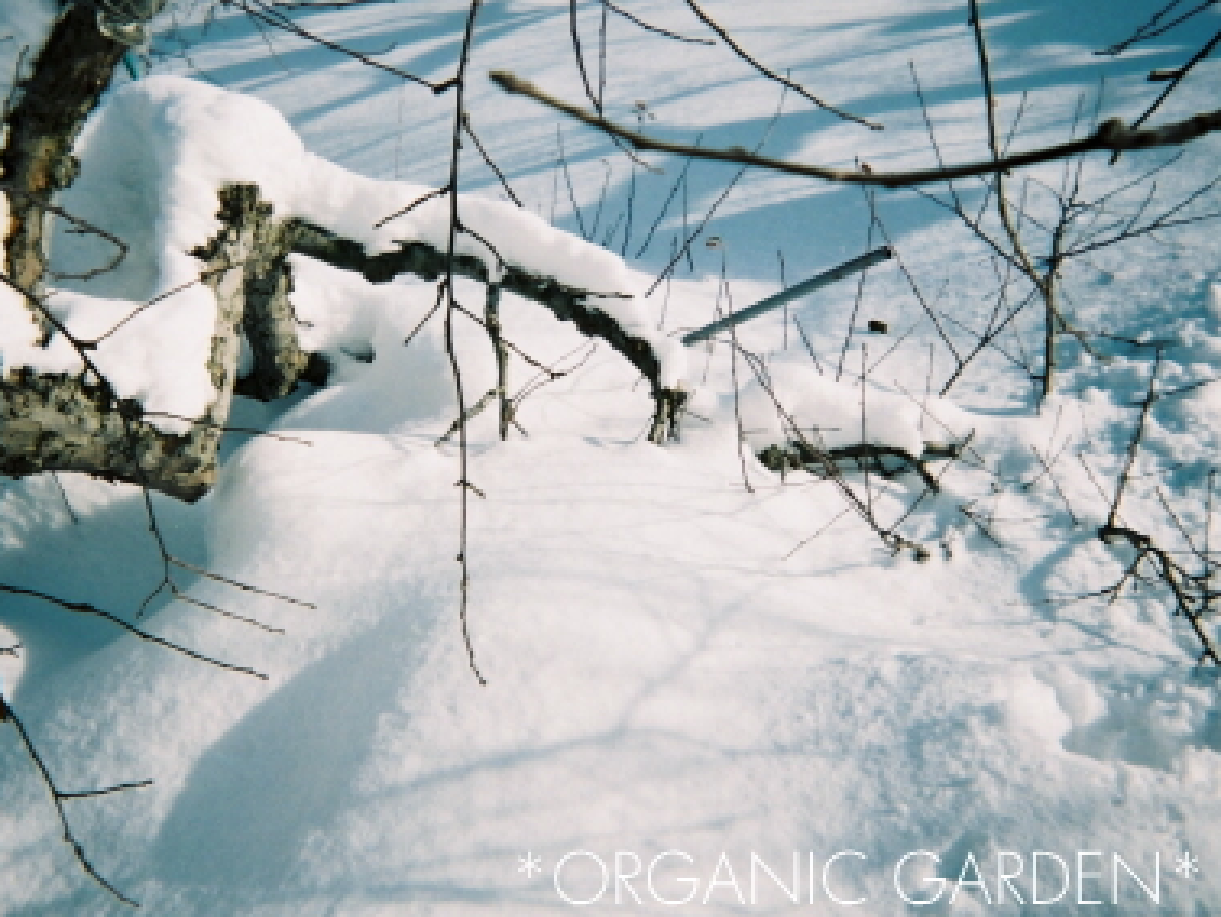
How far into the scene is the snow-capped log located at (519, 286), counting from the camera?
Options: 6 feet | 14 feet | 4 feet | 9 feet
6 feet
